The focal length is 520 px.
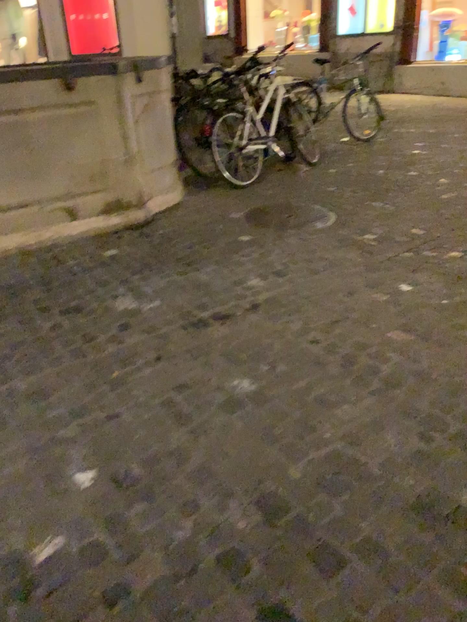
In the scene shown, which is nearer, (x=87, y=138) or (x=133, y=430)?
(x=133, y=430)

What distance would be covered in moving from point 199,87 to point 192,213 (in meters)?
1.54

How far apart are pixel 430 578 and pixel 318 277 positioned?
1960 mm

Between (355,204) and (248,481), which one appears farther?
(355,204)

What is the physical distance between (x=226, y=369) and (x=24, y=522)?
0.98 metres

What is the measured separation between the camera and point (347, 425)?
73.6 inches

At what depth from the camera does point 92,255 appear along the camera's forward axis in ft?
11.1

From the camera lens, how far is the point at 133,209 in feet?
12.8

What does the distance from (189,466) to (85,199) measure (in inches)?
98.1

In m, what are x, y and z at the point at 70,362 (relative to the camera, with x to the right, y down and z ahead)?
(-0.73, 0.26, 2.33)

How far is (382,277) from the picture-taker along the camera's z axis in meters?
3.04

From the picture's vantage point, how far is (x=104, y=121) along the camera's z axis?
357 cm

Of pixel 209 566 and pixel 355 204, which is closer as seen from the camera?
pixel 209 566

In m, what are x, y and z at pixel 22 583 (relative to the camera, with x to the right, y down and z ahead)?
(-0.55, 0.73, 1.36)

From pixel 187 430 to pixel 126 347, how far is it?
683mm

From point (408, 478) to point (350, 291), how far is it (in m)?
1.40

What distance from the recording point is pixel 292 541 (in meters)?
1.43

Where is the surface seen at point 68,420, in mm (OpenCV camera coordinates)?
(-623, 441, 1958)

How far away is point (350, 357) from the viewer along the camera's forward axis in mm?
2273

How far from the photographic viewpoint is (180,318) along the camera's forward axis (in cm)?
265

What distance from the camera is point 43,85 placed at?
3.25m

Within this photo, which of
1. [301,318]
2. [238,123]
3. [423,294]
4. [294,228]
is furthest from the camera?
[238,123]

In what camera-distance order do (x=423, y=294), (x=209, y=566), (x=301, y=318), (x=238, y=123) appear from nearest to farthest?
1. (x=209, y=566)
2. (x=301, y=318)
3. (x=423, y=294)
4. (x=238, y=123)
